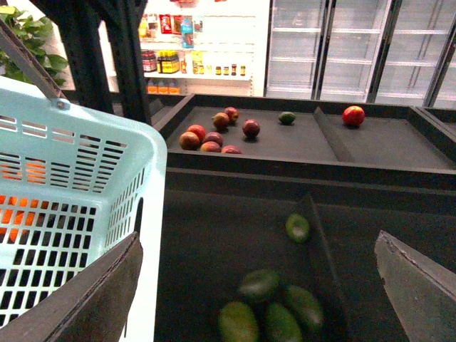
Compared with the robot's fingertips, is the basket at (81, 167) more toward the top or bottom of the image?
The basket at (81, 167) is nearer the top of the image than the robot's fingertips.
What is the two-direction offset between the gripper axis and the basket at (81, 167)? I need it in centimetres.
The gripper should go 21.5 cm left and 12.1 cm down.
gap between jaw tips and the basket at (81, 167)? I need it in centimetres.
Something like 36.7 cm.
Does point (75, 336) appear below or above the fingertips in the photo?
Point (75, 336) appears below the fingertips in the photo.
